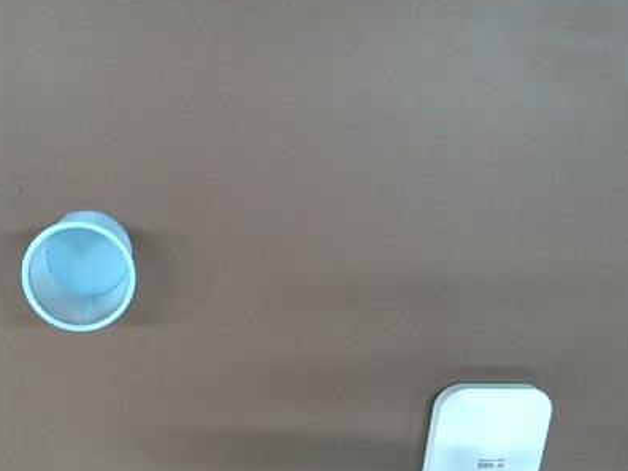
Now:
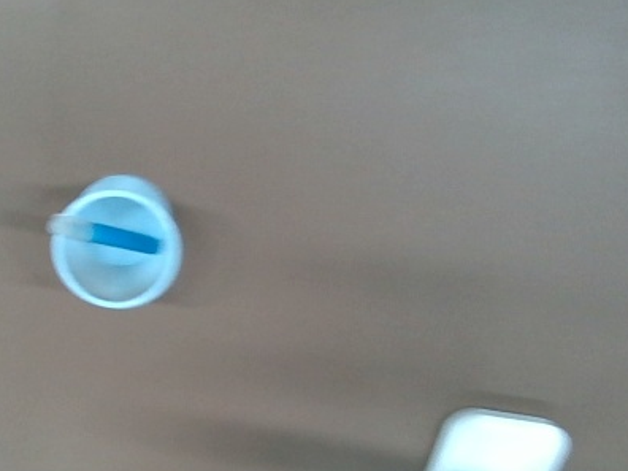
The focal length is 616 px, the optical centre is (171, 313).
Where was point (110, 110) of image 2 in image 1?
[61, 154]
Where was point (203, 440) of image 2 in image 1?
[200, 451]
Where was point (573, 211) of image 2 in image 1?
[509, 180]
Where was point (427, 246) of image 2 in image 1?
[377, 234]
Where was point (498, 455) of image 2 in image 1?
[489, 426]
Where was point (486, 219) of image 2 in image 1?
[428, 200]
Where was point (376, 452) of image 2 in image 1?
[370, 441]
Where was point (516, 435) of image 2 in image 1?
[502, 403]
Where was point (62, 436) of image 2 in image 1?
[65, 467]
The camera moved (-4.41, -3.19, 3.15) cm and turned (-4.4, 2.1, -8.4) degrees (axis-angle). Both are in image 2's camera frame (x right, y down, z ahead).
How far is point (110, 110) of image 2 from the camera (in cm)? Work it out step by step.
In image 1: (61, 154)
Lens distortion: small
Without the rotation = (61, 154) rotated by (4.4, -2.1, 8.4) degrees = (63, 85)
Shift in x = 63 − 110 = -47 px
Pixels from centre = 63 − 171 = -108 px
Depth = (focal length × move right − pixels from centre × move ahead) ÷ shift = (616 × (-4.41) − (-108) × 3.15) ÷ (-47) = (-2716.56 − (-340.2)) ÷ (-47) = -2376.36 ÷ (-47) = 50.6 cm
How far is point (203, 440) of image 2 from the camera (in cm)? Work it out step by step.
In image 1: (200, 451)
Lens distortion: small
Without the rotation = (200, 451) rotated by (4.4, -2.1, 8.4) degrees = (160, 403)
Shift in x = 160 − 203 = -43 px
Pixels from centre = 160 − 171 = -11 px
Depth = (focal length × move right − pixels from centre × move ahead) ÷ shift = (616 × (-4.41) − (-11) × 3.15) ÷ (-43) = (-2716.56 − (-34.65)) ÷ (-43) = -2681.91 ÷ (-43) = 62.4 cm
